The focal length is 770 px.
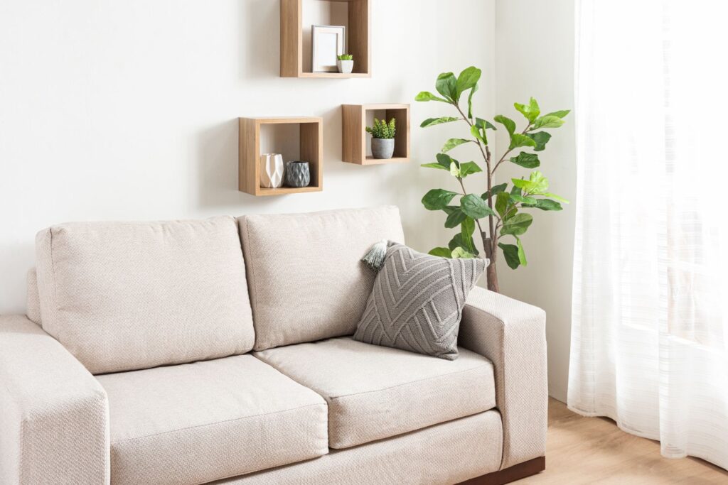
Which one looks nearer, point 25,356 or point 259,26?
point 25,356

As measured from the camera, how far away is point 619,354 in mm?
3129

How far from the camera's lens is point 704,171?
2754 mm

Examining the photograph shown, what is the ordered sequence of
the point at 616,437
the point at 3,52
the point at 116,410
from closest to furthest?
1. the point at 116,410
2. the point at 3,52
3. the point at 616,437

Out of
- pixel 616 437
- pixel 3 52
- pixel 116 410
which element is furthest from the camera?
pixel 616 437

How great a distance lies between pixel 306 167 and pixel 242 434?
130cm

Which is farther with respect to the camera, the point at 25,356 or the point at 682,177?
the point at 682,177

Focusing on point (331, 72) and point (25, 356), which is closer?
point (25, 356)

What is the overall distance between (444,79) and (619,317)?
4.03 ft

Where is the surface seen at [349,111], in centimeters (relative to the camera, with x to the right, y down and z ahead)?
(-6, -56, 333)

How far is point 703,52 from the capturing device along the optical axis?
8.91 ft

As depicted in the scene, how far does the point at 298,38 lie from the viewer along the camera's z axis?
3.07m

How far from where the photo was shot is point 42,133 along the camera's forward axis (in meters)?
2.76

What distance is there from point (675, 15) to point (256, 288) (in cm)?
181

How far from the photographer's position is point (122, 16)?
285 cm

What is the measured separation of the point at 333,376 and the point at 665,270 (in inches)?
51.7

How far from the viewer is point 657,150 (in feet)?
9.57

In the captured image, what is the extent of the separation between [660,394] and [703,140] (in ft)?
3.14

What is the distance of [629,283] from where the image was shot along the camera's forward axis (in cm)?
308

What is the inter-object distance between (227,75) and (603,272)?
5.68ft

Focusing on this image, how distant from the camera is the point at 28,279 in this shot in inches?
105

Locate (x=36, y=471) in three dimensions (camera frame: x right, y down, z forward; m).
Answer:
(-0.80, 0.56, 1.88)

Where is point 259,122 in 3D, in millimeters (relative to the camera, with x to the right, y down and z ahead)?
(-406, -469, 3018)
